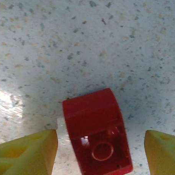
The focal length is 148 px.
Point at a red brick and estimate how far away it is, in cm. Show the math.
Location: (96, 129)
Endpoints: (72, 144), (124, 128)
Apparent size = sqrt((124 - 72)^2 + (144 - 128)^2) = 54 px
True size ≈ 3.2 cm
Depth = focal length * true size / apparent size = 148 * 3.2 / 54 = 8.8 cm
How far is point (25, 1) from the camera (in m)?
0.081
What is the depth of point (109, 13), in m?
0.091
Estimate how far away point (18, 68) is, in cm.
8.8
